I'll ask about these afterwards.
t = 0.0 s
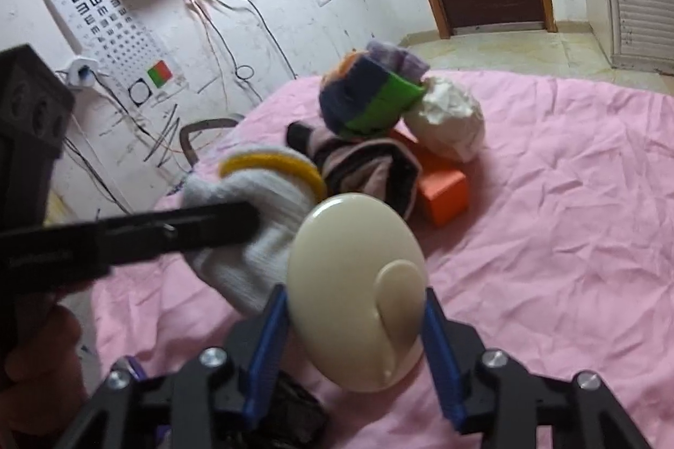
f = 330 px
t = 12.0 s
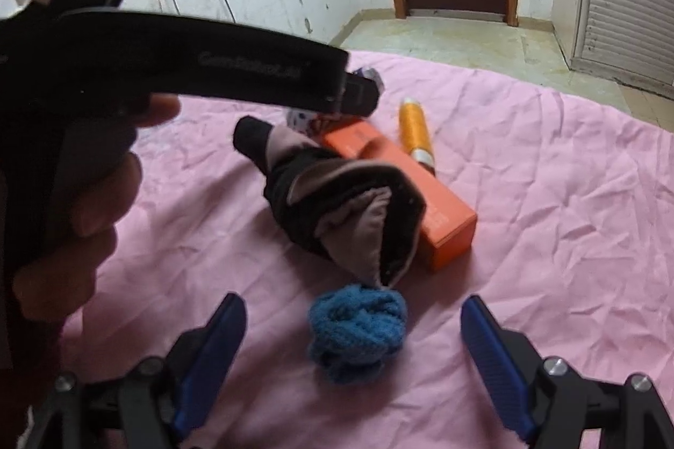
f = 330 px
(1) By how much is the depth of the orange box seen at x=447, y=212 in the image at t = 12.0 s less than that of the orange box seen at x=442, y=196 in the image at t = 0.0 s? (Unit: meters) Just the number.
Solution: 0.032
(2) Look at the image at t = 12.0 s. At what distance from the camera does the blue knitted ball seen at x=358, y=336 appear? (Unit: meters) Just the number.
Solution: 0.101
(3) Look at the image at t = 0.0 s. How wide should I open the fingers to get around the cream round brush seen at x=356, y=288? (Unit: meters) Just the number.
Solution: 0.047
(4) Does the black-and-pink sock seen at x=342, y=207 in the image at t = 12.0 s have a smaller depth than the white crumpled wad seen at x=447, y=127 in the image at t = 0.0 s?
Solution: yes
